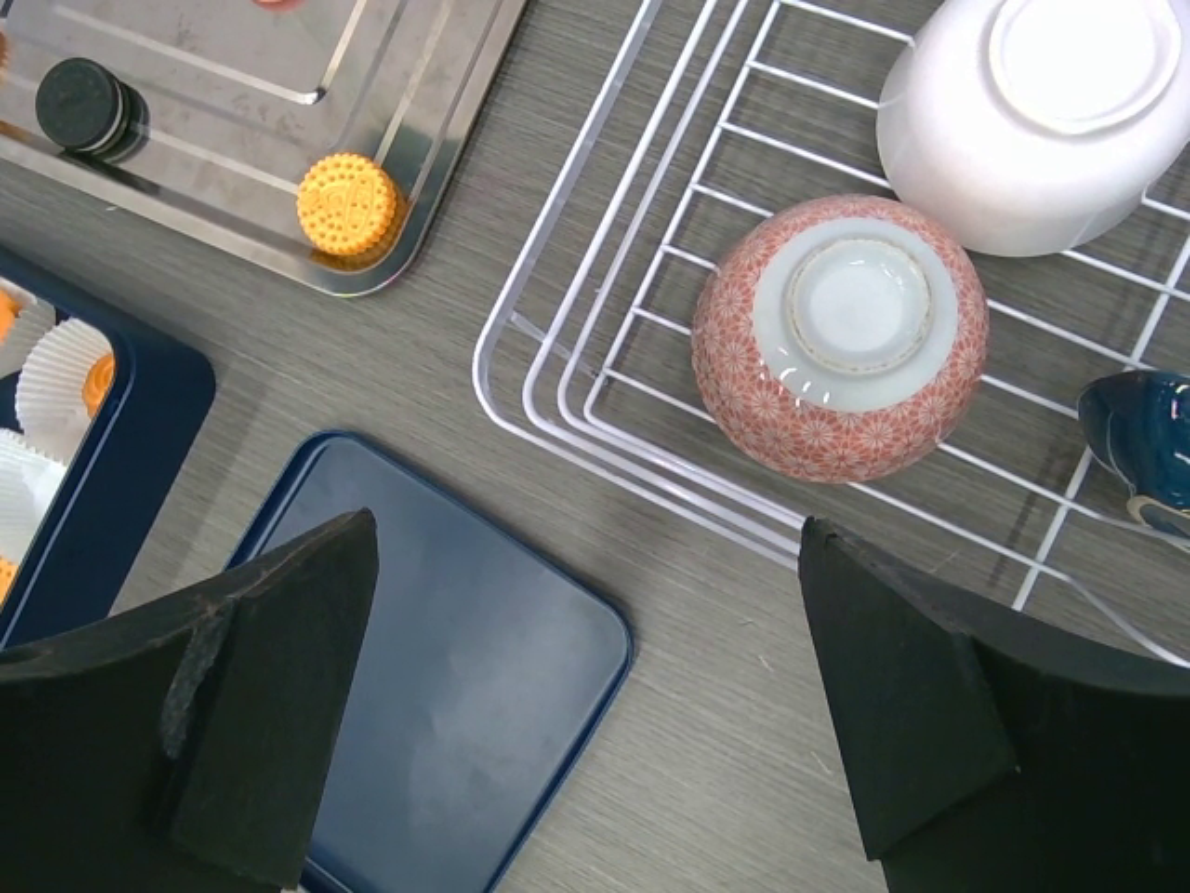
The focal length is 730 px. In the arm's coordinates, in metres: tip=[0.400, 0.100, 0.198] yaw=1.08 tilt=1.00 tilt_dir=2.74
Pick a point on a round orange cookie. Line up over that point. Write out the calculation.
Round orange cookie: at (348, 203)
Where the gripper would land: (644, 533)
Gap right in the image: about -0.140 m
Gap up in the image: about 0.153 m
Image right, in the arm's axes = (cos(yaw), sin(yaw)) = (cos(1.08), sin(1.08)) = (0.471, 0.882)
Image up, in the arm's axes = (-sin(yaw), cos(yaw)) = (-0.882, 0.471)
Move = gap right * image right + gap up * image up = -0.140 * (0.471, 0.882) + 0.153 * (-0.882, 0.471) = (-0.201, -0.051) m
Goal = tip + move = (0.400, 0.100) + (-0.201, -0.051) = (0.199, 0.049) m
Length of the move = sqrt((-0.201)^2 + (-0.051)^2) = 0.207 m
Lined up already (within 0.02 m)? 0.207 >= 0.02, so no
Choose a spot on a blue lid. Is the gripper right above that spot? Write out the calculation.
Blue lid: at (493, 665)
Where the gripper would land: (644, 533)
Gap right in the image: about -0.069 m
Gap up in the image: about -0.060 m
Image right, in the arm's axes = (cos(yaw), sin(yaw)) = (cos(1.08), sin(1.08)) = (0.471, 0.882)
Image up, in the arm's axes = (-sin(yaw), cos(yaw)) = (-0.882, 0.471)
Move = gap right * image right + gap up * image up = -0.069 * (0.471, 0.882) + (-0.060) * (-0.882, 0.471) = (0.020, -0.089) m
Goal = tip + move = (0.400, 0.100) + (0.020, -0.089) = (0.420, 0.011) m
Length of the move = sqrt(0.020^2 + (-0.089)^2) = 0.091 m
Lined up (within 0.02 m)? 0.091 >= 0.02, so no
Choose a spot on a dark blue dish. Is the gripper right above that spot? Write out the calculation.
Dark blue dish: at (1135, 413)
Where the gripper would land: (644, 533)
Gap right in the image: about 0.151 m
Gap up in the image: about 0.035 m
Image right, in the arm's axes = (cos(yaw), sin(yaw)) = (cos(1.08), sin(1.08)) = (0.471, 0.882)
Image up, in the arm's axes = (-sin(yaw), cos(yaw)) = (-0.882, 0.471)
Move = gap right * image right + gap up * image up = 0.151 * (0.471, 0.882) + 0.035 * (-0.882, 0.471) = (0.040, 0.150) m
Goal = tip + move = (0.400, 0.100) + (0.040, 0.150) = (0.440, 0.250) m
Length of the move = sqrt(0.040^2 + 0.150^2) = 0.155 m
Lined up (within 0.02 m)? 0.155 >= 0.02, so no
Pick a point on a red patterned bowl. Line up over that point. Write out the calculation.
Red patterned bowl: at (841, 324)
Where the gripper would land: (644, 533)
Gap right in the image: about 0.073 m
Gap up in the image: about 0.071 m
Image right, in the arm's axes = (cos(yaw), sin(yaw)) = (cos(1.08), sin(1.08)) = (0.471, 0.882)
Image up, in the arm's axes = (-sin(yaw), cos(yaw)) = (-0.882, 0.471)
Move = gap right * image right + gap up * image up = 0.073 * (0.471, 0.882) + 0.071 * (-0.882, 0.471) = (-0.028, 0.098) m
Goal = tip + move = (0.400, 0.100) + (-0.028, 0.098) = (0.372, 0.198) m
Length of the move = sqrt((-0.028)^2 + 0.098^2) = 0.102 m
Lined up already (within 0.02 m)? 0.102 >= 0.02, so no
